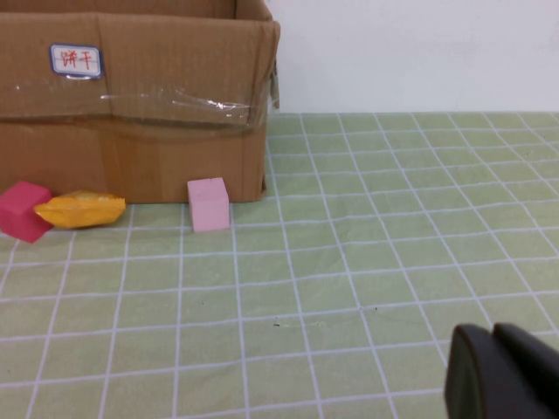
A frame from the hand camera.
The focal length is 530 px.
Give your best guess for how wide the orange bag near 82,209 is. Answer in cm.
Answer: That'd be about 3.6 cm.
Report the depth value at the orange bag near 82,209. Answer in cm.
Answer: Roughly 50.0 cm from the viewpoint.
